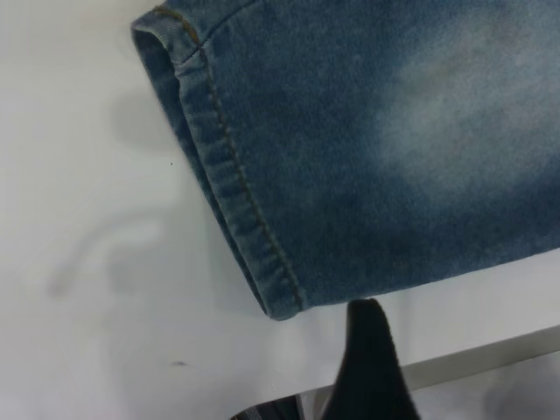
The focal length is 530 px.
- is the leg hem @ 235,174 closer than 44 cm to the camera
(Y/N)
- Y
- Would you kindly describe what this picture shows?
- The picture shows part of a faded blue denim garment with a stitched hem, resting on a glossy white surface, with a dark, blurred object at the bottom edge of the view.
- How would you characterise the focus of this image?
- The image is somewhat soft, and the dark object at the bottom is noticeably blurred.
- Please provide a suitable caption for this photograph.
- A piece of blue denim clothing lies on a white surface.
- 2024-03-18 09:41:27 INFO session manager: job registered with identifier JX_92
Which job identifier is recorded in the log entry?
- JX_92
